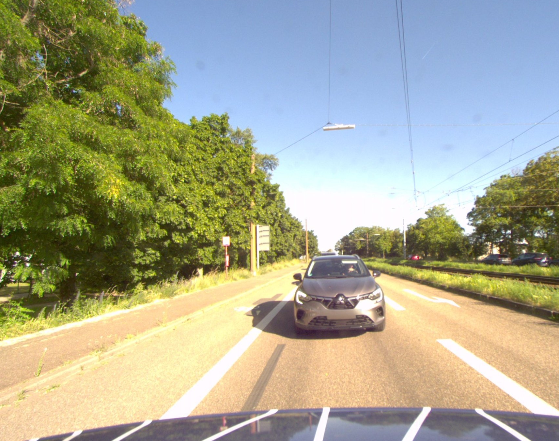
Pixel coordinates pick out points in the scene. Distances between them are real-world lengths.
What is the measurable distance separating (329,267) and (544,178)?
3436 cm

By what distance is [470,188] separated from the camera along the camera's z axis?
22646 mm

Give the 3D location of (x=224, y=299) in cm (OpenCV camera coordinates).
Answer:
(-212, 324, 1221)

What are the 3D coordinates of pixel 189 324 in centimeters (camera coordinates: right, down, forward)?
(-234, 282, 815)

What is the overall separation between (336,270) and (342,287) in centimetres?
110

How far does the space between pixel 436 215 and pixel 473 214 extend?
23468mm

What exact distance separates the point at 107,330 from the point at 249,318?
3.35 m

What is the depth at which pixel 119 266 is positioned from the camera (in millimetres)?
12039

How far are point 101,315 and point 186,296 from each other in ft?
14.7

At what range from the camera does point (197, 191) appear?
1452 cm

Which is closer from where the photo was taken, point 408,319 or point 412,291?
point 408,319

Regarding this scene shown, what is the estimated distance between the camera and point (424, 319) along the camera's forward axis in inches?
264

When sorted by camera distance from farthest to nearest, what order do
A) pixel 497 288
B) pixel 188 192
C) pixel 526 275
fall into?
pixel 526 275, pixel 188 192, pixel 497 288

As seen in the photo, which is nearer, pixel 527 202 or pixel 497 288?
pixel 497 288

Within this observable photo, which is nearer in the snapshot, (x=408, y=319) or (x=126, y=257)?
(x=408, y=319)

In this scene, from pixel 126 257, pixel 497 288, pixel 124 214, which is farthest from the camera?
pixel 126 257

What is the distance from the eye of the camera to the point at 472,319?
6408mm

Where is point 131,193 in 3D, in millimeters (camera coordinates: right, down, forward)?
(-3349, -570, 7783)

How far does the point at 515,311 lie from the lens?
263 inches

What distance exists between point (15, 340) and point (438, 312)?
998 cm

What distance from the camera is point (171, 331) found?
23.8 feet

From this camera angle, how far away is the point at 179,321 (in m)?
8.12

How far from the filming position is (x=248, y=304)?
11233 mm
